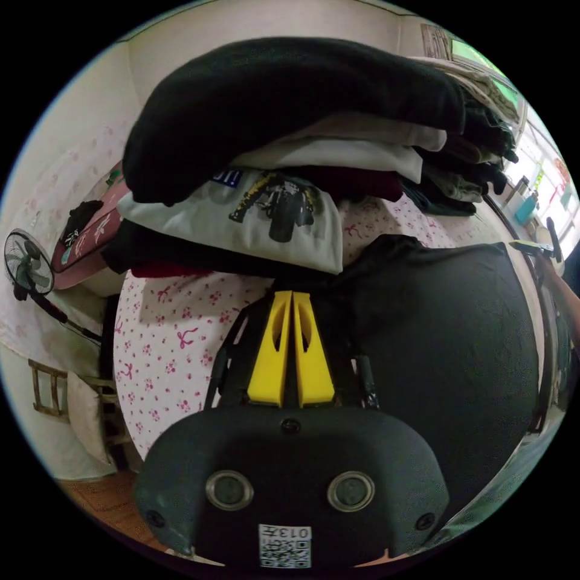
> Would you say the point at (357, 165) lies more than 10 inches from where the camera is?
No
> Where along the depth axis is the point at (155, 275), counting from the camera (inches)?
7.1 inches
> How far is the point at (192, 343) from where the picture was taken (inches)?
7.2 inches
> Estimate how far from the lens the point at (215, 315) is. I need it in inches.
7.8 inches
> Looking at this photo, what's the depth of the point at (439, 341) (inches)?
6.8 inches
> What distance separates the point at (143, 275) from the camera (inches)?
6.9 inches
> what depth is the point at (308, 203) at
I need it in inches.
6.6 inches
